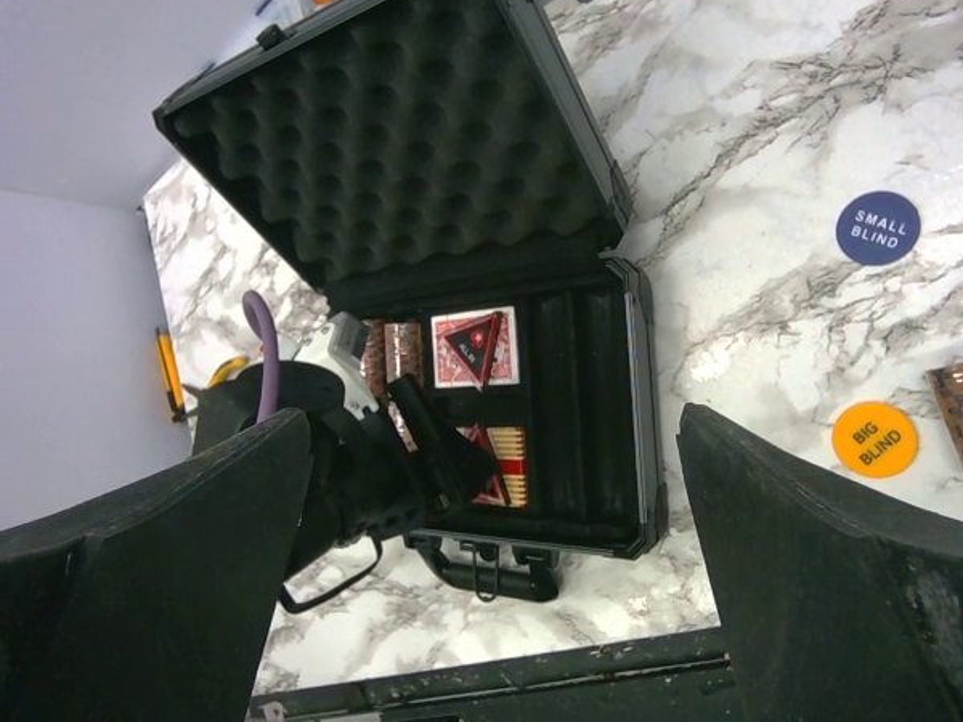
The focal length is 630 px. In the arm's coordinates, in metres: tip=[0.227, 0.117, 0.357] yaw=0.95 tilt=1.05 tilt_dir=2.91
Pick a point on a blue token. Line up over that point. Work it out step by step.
Blue token: at (878, 225)
Where the gripper would land: (795, 390)
Error right in the image ≈ 0.056 m
Error up in the image ≈ 0.106 m
Image right, in the arm's axes = (cos(yaw), sin(yaw)) = (cos(0.95), sin(0.95)) = (0.582, 0.813)
Image up, in the arm's axes = (-sin(yaw), cos(yaw)) = (-0.813, 0.582)
Move = error right * image right + error up * image up = 0.056 * (0.582, 0.813) + 0.106 * (-0.813, 0.582) = (-0.054, 0.107) m
Target = tip + move = (0.227, 0.117) + (-0.054, 0.107) = (0.173, 0.224) m
Length of the move = sqrt((-0.054)^2 + 0.107^2) = 0.120 m
Lined up before moving (within 0.02 m)? 0.120 >= 0.02, so no
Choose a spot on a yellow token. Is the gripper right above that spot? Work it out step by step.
Yellow token: at (875, 442)
Where the gripper would land: (795, 390)
Error right in the image ≈ 0.047 m
Error up in the image ≈ -0.034 m
Image right, in the arm's axes = (cos(yaw), sin(yaw)) = (cos(0.95), sin(0.95)) = (0.582, 0.813)
Image up, in the arm's axes = (-sin(yaw), cos(yaw)) = (-0.813, 0.582)
Move = error right * image right + error up * image up = 0.047 * (0.582, 0.813) + (-0.034) * (-0.813, 0.582) = (0.055, 0.018) m
Target = tip + move = (0.227, 0.117) + (0.055, 0.018) = (0.282, 0.135) m
Length of the move = sqrt(0.055^2 + 0.018^2) = 0.058 m
Lined up (within 0.02 m)? 0.058 >= 0.02, so no
